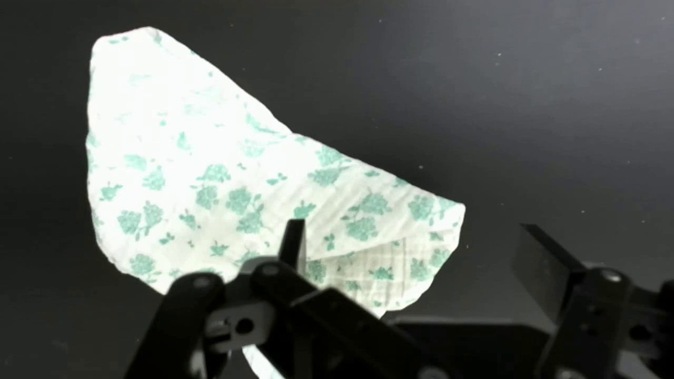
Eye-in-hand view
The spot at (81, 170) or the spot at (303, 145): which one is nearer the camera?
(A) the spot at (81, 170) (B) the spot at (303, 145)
B
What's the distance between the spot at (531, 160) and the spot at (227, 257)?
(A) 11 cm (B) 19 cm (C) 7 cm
B
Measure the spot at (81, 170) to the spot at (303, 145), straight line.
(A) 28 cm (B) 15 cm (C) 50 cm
B
